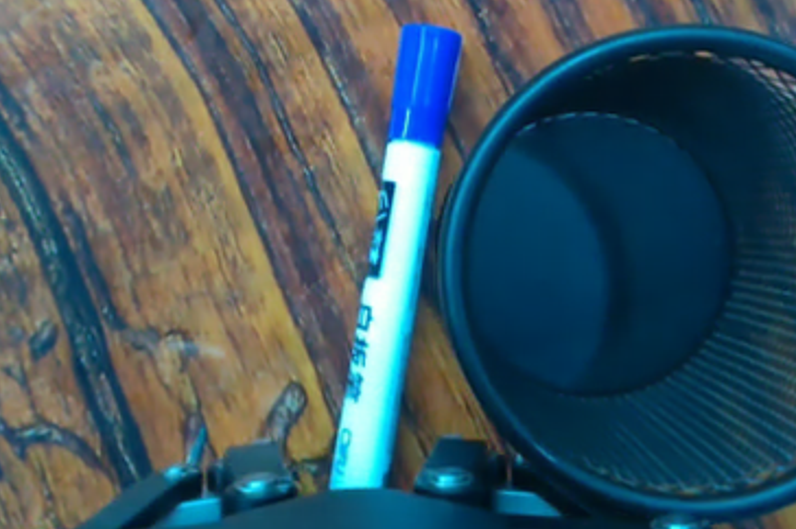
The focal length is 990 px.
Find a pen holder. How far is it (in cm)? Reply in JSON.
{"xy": [687, 232], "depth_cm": 27.2}
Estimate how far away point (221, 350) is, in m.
0.277
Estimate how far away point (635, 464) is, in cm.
20.8
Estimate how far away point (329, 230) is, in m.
0.277
